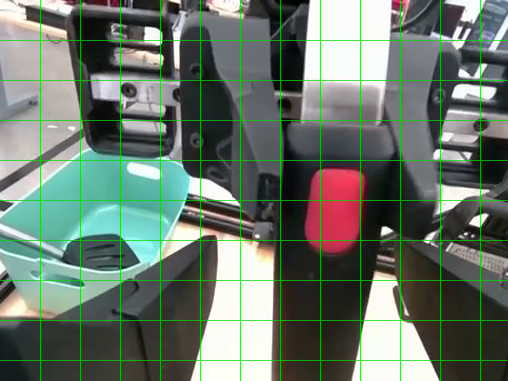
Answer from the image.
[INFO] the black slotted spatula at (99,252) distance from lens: 541 mm
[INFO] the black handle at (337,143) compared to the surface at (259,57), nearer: the black handle at (337,143)
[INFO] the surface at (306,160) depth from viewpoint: 71 mm
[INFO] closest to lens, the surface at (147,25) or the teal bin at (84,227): the surface at (147,25)
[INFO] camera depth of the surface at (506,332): 58 mm
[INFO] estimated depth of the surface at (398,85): 102 mm
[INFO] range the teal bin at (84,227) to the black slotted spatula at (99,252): 82 mm
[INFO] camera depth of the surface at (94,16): 126 mm
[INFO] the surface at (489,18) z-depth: 4604 mm
